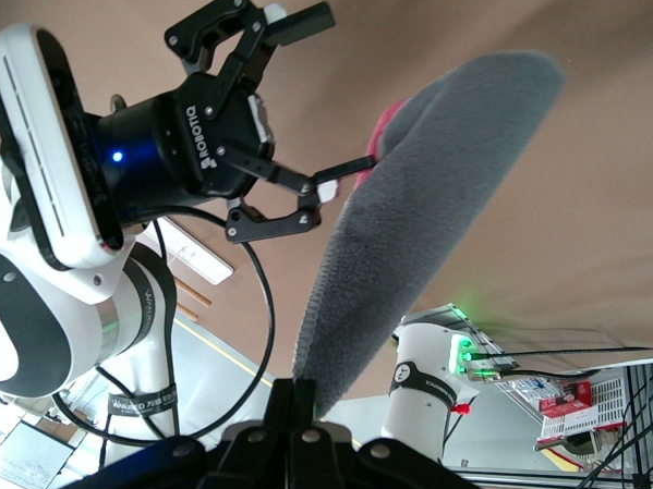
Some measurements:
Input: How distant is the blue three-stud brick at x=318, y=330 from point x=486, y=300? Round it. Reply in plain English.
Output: I can't tell, because I don't see any blue three-stud brick.
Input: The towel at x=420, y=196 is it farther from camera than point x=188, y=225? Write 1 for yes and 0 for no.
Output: 0
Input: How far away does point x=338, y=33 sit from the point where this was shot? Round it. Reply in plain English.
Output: Measured from the camera, point x=338, y=33 is 51 cm away.
